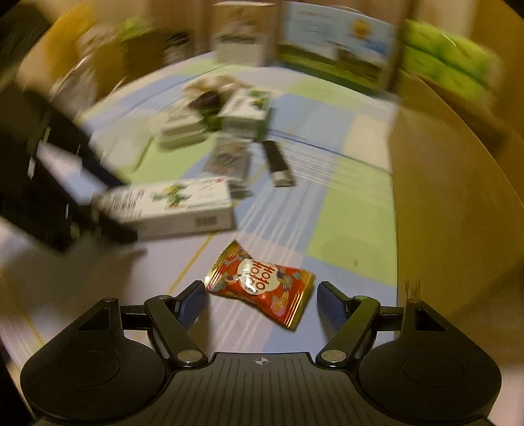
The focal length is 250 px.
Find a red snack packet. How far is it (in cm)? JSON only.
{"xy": [281, 290], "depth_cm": 15.5}
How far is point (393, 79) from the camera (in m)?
0.534
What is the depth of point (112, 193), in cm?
17.8
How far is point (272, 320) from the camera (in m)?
0.156
